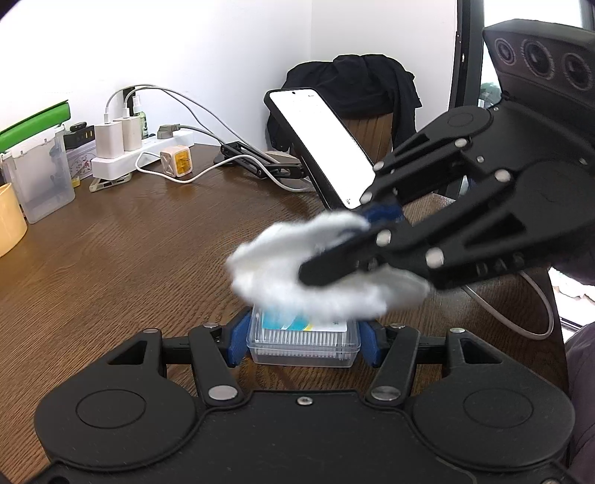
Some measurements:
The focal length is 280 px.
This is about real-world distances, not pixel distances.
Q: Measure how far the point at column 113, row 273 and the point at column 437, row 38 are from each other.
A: About 74.2 in.
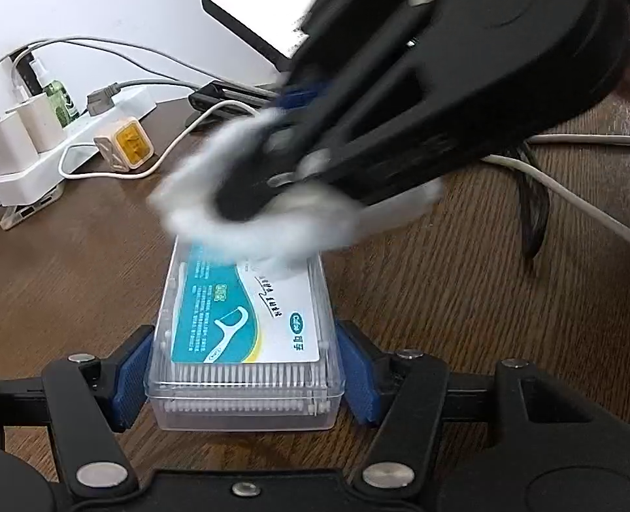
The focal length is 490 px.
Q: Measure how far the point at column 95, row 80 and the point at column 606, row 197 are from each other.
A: About 31.1 in.
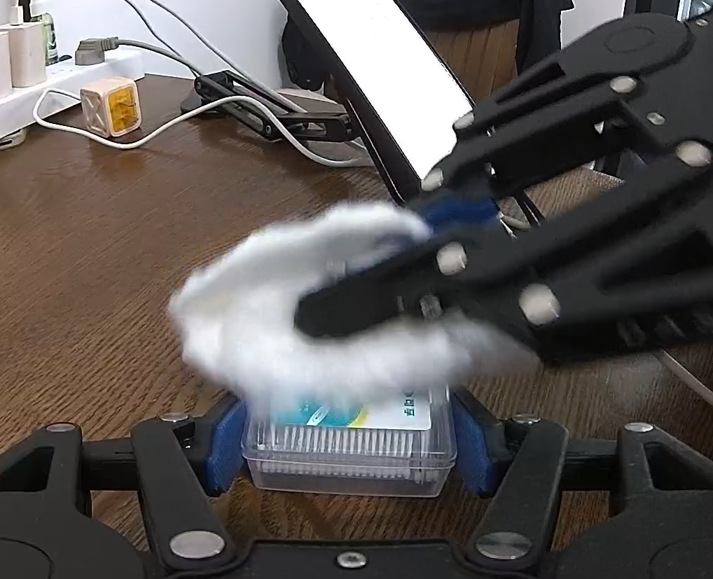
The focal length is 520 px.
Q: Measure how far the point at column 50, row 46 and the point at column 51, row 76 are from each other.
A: About 5.4 in.
